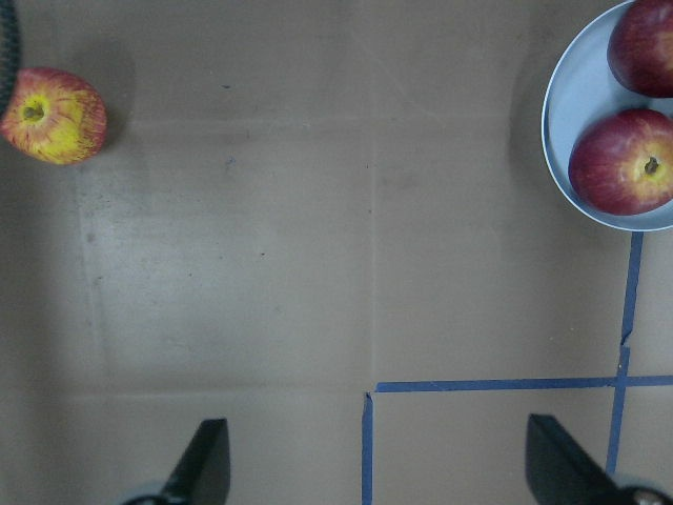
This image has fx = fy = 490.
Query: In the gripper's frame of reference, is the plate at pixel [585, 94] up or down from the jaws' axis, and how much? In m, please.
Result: It's 0.16 m up.
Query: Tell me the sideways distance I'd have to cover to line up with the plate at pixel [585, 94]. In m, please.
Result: Approximately 0.19 m right.
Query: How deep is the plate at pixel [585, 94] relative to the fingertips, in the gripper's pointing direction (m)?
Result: Something like 0.25 m.
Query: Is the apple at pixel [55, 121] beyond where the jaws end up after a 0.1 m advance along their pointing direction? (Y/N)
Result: Y
